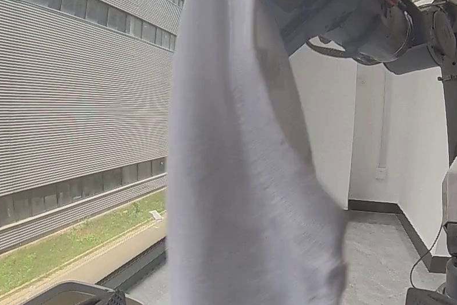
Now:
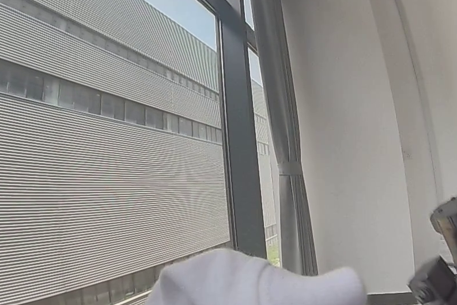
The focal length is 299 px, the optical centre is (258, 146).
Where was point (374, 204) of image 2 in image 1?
[322, 122]
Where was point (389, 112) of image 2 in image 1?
hidden
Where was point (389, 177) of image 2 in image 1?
[340, 98]
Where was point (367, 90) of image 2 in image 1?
hidden
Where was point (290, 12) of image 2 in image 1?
out of view
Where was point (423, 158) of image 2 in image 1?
[376, 88]
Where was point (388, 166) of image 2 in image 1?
[341, 88]
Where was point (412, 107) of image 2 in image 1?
hidden
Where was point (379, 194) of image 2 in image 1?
[328, 112]
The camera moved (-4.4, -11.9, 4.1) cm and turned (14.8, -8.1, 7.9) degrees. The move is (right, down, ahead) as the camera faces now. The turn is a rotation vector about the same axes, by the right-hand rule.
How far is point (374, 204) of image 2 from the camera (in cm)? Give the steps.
Match in image 1: (322, 122)
Lens distortion: too large to triangulate
Depth: about 187.3 cm
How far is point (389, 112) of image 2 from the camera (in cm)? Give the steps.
Match in image 1: hidden, so can't triangulate
Depth: about 189.9 cm
